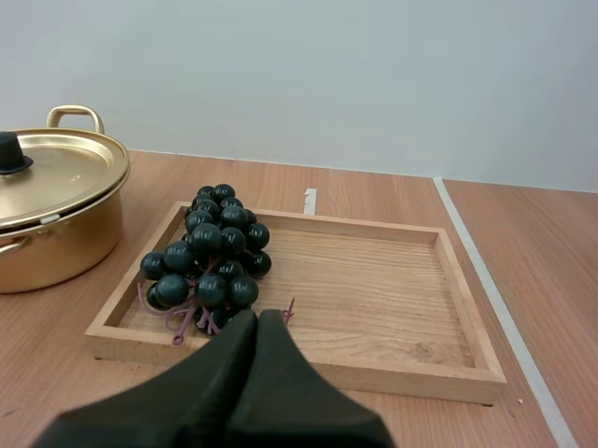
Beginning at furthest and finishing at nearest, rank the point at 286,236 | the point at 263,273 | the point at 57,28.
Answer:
the point at 57,28
the point at 286,236
the point at 263,273

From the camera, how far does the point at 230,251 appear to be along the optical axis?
0.253 meters

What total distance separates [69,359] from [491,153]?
486 mm

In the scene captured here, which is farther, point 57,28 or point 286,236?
point 57,28

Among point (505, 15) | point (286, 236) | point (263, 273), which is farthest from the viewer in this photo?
point (505, 15)

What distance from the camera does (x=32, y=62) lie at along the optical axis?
0.430 meters

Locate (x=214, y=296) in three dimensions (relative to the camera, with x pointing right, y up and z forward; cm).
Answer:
(-5.4, -4.3, 22.6)

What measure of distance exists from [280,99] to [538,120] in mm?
310

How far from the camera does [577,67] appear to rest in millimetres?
393

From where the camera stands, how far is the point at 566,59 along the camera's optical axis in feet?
1.274

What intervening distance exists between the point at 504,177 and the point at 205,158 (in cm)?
39.7

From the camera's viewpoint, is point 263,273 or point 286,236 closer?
point 263,273

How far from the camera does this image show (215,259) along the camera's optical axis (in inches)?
9.82

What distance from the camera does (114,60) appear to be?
42.2 cm

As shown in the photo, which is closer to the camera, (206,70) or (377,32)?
(377,32)

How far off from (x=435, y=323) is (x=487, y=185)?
28.0cm

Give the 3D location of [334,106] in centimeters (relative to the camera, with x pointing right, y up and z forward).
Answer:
(4.1, 14.6, 43.6)

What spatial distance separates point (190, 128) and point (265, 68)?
12.6cm

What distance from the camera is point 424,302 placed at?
0.286 m

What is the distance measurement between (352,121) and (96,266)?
320 millimetres

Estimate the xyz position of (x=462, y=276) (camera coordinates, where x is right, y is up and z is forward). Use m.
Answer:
(0.130, -0.040, 0.293)

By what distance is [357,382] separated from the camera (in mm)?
228

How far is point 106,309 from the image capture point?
24.0cm
